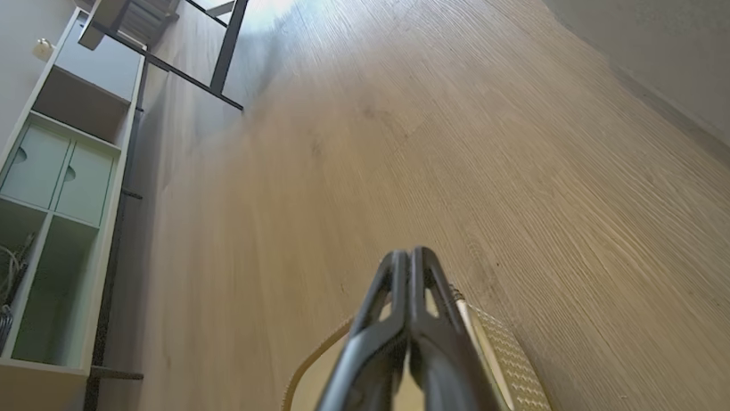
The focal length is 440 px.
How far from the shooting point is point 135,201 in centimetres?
208.3

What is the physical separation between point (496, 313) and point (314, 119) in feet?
2.35

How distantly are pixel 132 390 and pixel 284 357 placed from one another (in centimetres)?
79.2

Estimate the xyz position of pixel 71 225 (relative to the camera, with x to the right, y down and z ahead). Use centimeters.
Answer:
(-93.7, 6.2, 149.6)

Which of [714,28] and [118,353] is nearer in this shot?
[714,28]

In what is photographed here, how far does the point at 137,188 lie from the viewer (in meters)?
2.16

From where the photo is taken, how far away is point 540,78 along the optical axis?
2.020 feet

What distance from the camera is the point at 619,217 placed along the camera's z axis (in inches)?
18.38

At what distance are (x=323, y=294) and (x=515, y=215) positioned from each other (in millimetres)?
406

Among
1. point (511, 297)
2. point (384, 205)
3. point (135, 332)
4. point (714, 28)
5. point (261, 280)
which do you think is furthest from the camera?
point (135, 332)

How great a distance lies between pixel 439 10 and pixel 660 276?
658 mm

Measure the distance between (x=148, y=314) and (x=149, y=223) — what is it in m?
0.46

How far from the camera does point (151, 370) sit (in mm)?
1310

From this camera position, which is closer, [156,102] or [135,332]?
[135,332]

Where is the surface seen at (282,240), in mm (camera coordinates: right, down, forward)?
(-179, 77, 1007)

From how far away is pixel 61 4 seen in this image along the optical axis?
299.5cm

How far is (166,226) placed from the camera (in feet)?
5.41

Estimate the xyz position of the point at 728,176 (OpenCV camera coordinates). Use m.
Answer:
(0.356, -0.027, 0.398)

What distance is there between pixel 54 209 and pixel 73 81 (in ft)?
2.44

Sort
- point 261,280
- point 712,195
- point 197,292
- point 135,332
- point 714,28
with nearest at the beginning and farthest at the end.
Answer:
point 714,28
point 712,195
point 261,280
point 197,292
point 135,332

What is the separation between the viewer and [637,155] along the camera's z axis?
474 mm

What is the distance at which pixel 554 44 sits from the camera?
0.62 meters
